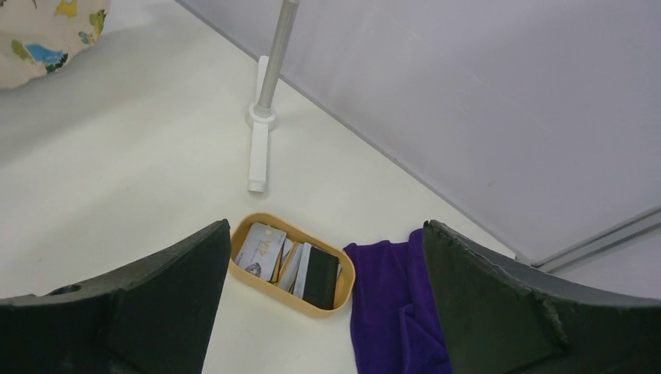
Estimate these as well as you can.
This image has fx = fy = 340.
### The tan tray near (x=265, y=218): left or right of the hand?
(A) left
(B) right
A

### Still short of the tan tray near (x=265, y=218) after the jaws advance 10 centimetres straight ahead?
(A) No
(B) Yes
B

